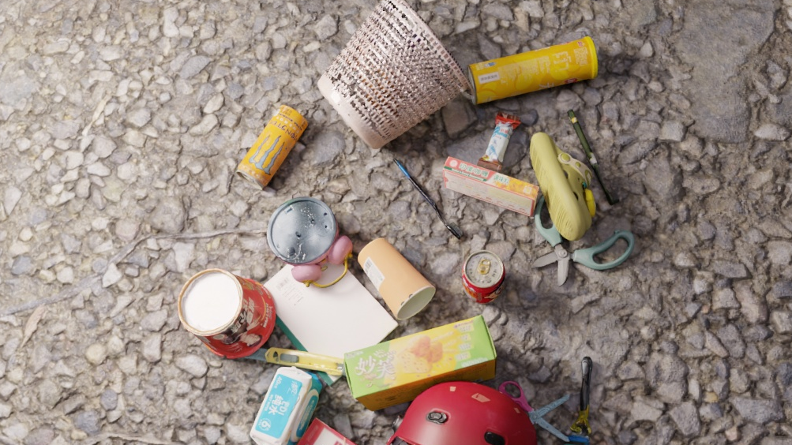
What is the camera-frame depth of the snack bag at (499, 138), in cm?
123.4
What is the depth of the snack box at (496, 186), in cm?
118.5
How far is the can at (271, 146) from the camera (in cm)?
126.2
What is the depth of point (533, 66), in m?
1.20
